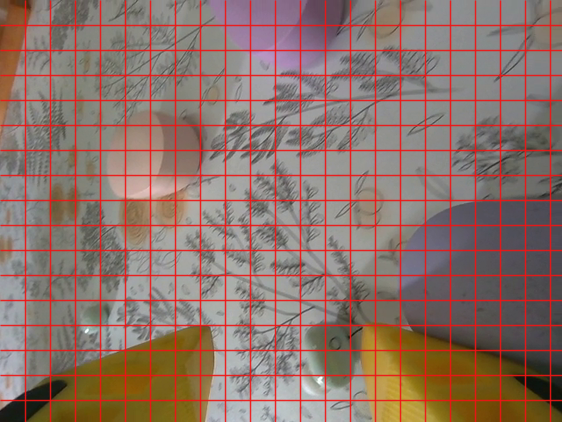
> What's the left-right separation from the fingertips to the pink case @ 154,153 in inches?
2 inches to the left.
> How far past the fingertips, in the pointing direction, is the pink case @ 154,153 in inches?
3 inches.
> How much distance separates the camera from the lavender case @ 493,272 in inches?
3 inches.
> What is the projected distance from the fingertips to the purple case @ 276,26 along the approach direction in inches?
2 inches.
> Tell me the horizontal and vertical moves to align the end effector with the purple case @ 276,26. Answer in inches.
0 inches to the left, 3 inches up.
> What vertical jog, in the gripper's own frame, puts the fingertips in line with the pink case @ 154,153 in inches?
1 inch up.
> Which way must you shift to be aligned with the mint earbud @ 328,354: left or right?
Right.
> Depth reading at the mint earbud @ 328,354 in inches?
4 inches.
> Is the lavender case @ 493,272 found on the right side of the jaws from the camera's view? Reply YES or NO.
YES.
